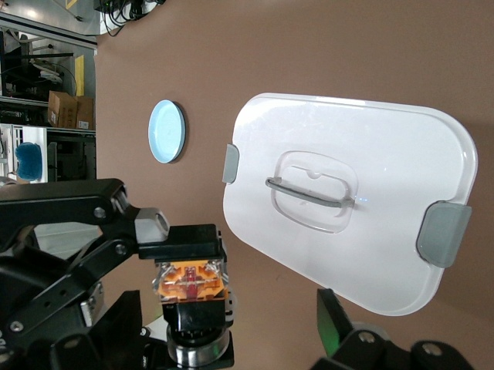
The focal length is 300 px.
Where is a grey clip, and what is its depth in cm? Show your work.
Position in the image: (446, 219)
Opposite edges: (431, 263), (451, 202)
Span in pixels = √((451 - 431)² + (263 - 202)²) = 64 px
True span ≈ 6.4 cm
Depth = focal length · true span / span in pixels = 300 · 6.4 / 64 = 30.0 cm
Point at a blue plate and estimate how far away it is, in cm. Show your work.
Position in the image: (167, 123)
Opposite edges: (166, 100), (166, 162)
Span in pixels = 162 - 100 = 62 px
True span ≈ 18.2 cm
Depth = focal length · true span / span in pixels = 300 · 18.2 / 62 = 88.1 cm
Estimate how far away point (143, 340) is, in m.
0.319
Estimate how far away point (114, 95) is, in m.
1.168
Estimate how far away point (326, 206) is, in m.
0.347
